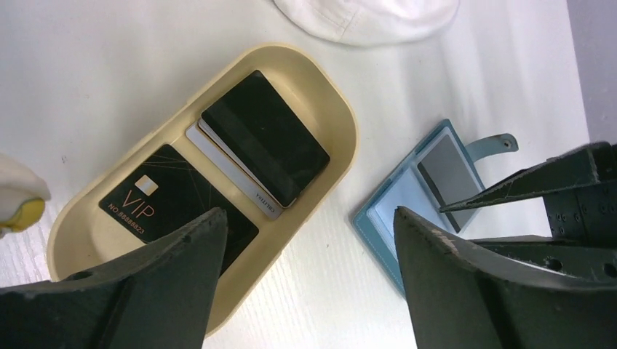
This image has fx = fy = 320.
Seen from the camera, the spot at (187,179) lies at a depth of 0.20 meters.
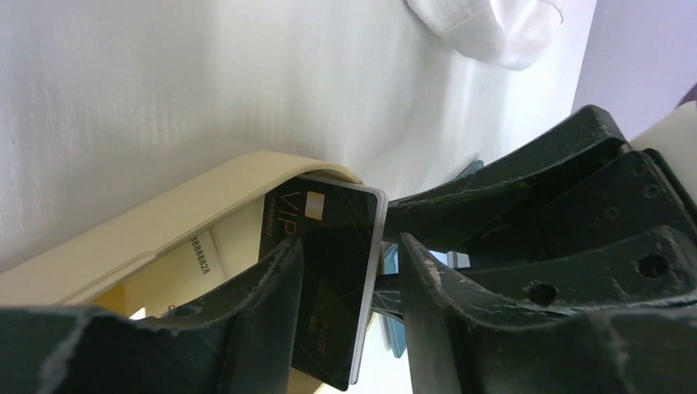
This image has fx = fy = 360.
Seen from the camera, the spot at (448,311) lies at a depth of 0.07 meters.
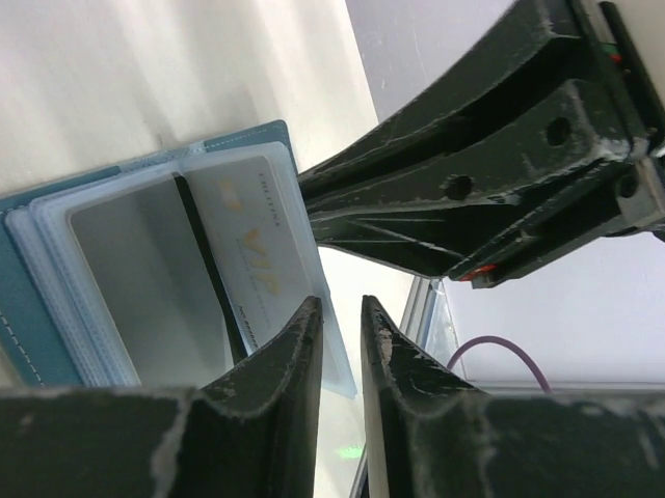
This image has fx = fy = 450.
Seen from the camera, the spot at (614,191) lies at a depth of 0.12 meters.
